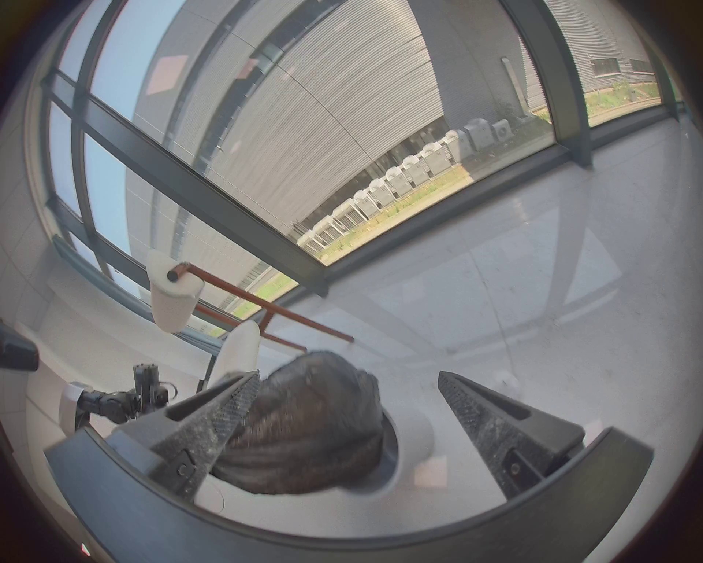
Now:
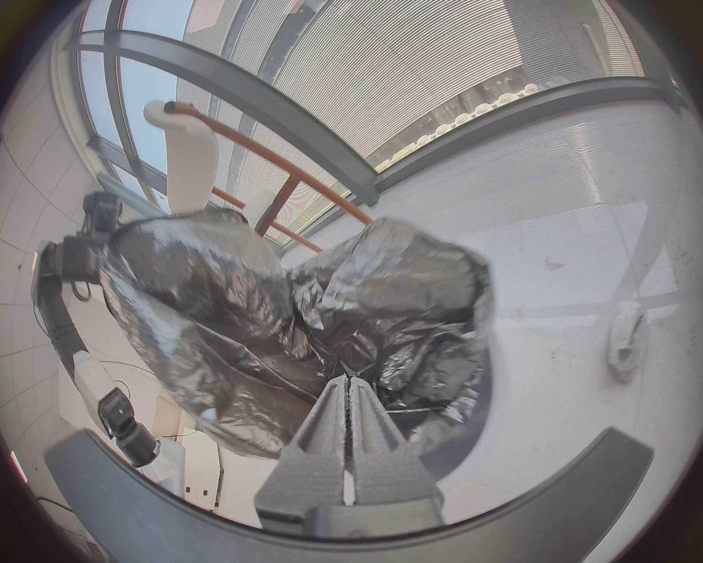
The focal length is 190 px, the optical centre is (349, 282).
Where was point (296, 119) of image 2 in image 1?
[257, 228]
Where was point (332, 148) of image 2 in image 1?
[288, 249]
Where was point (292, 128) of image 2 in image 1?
[255, 238]
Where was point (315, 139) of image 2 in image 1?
[274, 245]
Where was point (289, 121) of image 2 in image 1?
[251, 231]
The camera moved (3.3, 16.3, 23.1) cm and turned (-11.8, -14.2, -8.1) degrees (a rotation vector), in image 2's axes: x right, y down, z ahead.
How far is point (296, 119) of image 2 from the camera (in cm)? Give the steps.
In image 1: (257, 228)
Lens distortion: too large to triangulate
Depth ≈ 57.5 cm
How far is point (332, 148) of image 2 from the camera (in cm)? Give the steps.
In image 1: (288, 249)
Lens distortion: too large to triangulate
Depth ≈ 66.6 cm
